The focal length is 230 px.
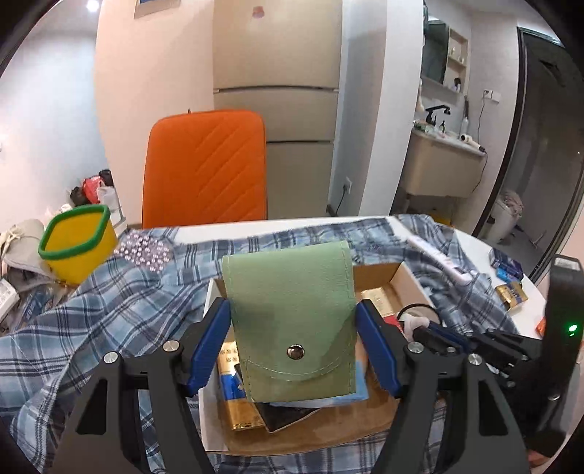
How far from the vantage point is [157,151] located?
48.6cm

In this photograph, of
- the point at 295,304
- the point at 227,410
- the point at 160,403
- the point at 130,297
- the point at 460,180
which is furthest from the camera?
the point at 460,180

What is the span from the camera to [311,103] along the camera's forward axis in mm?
799

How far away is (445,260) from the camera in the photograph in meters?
0.291

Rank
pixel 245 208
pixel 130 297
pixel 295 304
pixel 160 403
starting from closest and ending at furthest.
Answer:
pixel 160 403, pixel 295 304, pixel 130 297, pixel 245 208

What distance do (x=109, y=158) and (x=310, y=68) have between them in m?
1.457

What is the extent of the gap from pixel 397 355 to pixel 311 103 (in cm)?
96.1

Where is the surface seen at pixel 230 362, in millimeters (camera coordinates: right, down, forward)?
(-55, 107, 176)

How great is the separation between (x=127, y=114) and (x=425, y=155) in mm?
1895

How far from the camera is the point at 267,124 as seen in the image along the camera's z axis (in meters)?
0.829

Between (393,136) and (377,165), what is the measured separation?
0.635 feet

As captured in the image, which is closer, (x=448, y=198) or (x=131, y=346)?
(x=131, y=346)

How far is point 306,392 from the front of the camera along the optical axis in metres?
0.112

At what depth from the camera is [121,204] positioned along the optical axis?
138.2 cm

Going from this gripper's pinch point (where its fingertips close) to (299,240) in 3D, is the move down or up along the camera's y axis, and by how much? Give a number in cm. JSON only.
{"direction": "up", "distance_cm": 4.0}

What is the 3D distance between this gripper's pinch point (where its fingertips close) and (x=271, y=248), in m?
0.213

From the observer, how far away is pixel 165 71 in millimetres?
893

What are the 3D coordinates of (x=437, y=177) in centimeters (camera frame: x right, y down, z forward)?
(96.6, -43.4, 120.9)

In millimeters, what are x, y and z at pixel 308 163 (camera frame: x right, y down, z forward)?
(82, -366, 978)

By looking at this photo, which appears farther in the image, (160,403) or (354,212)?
(354,212)

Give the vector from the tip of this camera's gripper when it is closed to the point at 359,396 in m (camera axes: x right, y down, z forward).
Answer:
(0.054, 0.086, 0.010)

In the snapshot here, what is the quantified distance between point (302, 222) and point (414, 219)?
0.234 metres

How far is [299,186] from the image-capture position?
104.4cm

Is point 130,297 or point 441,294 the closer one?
point 130,297

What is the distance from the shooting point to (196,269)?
0.958 ft

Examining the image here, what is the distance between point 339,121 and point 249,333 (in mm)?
1541

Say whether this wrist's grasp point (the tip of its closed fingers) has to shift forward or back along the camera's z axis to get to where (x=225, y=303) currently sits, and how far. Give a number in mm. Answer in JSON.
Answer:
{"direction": "back", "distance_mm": 18}
